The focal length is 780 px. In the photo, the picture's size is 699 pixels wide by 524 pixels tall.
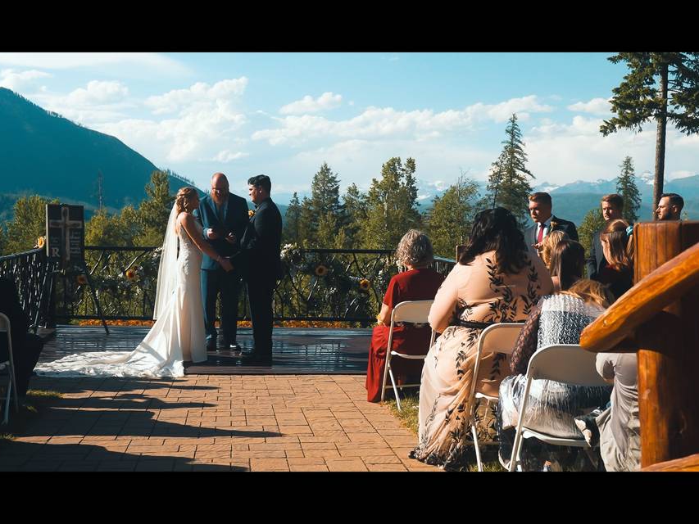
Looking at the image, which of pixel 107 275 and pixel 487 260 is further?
pixel 107 275

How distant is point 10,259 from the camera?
26.8 ft

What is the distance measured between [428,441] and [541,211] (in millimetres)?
3441

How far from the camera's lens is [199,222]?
8.41m

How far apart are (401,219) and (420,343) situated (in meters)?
73.1

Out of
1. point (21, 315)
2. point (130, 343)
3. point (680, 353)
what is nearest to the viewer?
point (680, 353)

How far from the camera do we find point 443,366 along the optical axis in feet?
14.9

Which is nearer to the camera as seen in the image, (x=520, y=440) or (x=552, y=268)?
(x=520, y=440)

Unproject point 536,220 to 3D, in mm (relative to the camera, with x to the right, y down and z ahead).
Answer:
(1781, -395, 7442)

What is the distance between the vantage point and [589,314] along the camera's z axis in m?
3.74

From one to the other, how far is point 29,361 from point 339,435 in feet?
8.14

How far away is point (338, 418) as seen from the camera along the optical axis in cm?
565

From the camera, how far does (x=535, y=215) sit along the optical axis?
7387mm

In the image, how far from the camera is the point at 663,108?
1479 inches

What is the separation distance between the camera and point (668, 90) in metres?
38.6

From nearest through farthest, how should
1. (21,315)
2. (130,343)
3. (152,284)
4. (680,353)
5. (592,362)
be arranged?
(680,353), (592,362), (21,315), (130,343), (152,284)

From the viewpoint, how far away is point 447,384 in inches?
177

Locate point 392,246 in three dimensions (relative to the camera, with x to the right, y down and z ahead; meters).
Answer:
(4.37, -1.64, 79.99)

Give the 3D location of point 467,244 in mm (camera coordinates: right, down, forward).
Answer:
(693, -104, 4582)

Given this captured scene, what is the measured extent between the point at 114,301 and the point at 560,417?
31.4ft

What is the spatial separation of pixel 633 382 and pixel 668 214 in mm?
3904

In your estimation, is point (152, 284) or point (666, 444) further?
point (152, 284)

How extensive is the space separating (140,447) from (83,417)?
3.36ft
